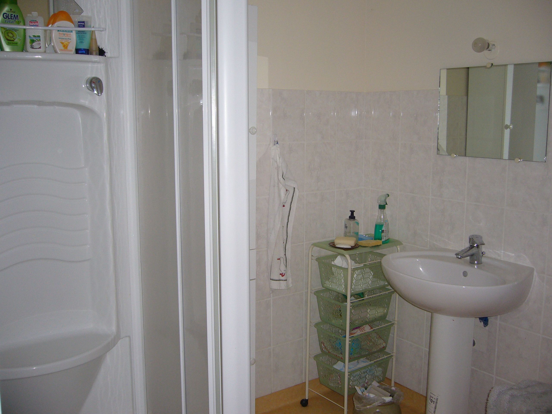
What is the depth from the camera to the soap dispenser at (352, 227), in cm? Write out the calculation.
Edges: (352, 209), (350, 237)
Physical span parallel to the image plane ~ 12.8 cm
Apparent span = sqrt((352 - 350)**2 + (237 - 209)**2) = 28 px
Focal length ~ 560 px
Depth = focal length * physical span / apparent span = 560 * 12.8 / 28 = 256.0 cm
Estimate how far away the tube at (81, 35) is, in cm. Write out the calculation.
Edges: (81, 15), (84, 54)
Physical span parallel to the image plane ~ 13.6 cm
Apparent span = sqrt((84 - 81)**2 + (54 - 15)**2) = 39 px
Depth = focal length * physical span / apparent span = 560 * 13.6 / 39 = 195.3 cm
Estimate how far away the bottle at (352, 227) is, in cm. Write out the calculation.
Edges: (352, 209), (350, 237)
Physical span parallel to the image plane ~ 12.8 cm
Apparent span = sqrt((352 - 350)**2 + (237 - 209)**2) = 28 px
Depth = focal length * physical span / apparent span = 560 * 12.8 / 28 = 256.0 cm
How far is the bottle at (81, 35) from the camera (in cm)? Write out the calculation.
Edges: (81, 15), (85, 54)
Physical span parallel to the image plane ~ 13.7 cm
Apparent span = sqrt((85 - 81)**2 + (54 - 15)**2) = 39 px
Depth = focal length * physical span / apparent span = 560 * 13.7 / 39 = 196.7 cm
